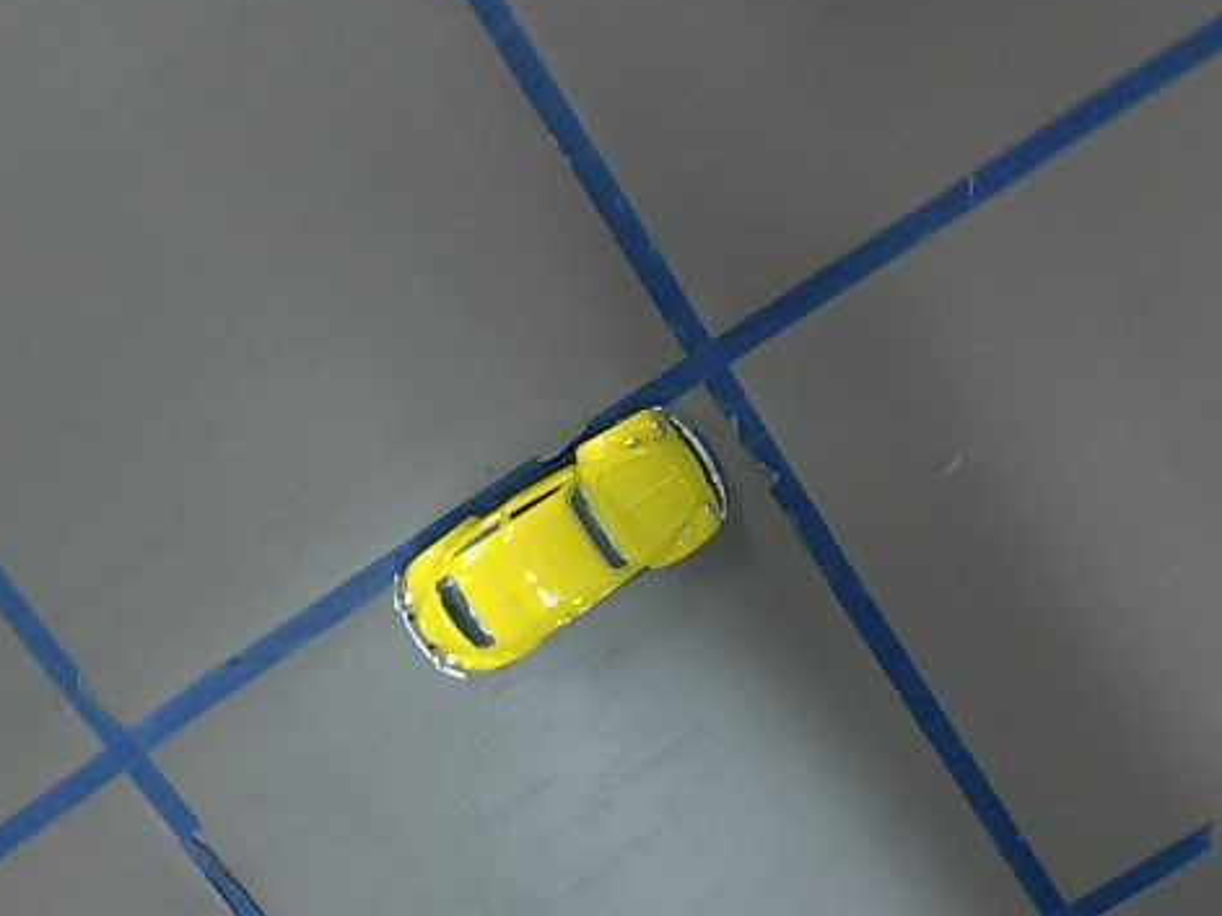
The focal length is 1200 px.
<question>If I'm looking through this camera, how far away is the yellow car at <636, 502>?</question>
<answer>0.376m</answer>
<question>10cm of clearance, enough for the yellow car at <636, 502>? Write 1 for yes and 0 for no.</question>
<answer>1</answer>
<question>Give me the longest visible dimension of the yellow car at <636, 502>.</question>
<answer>0.115m</answer>
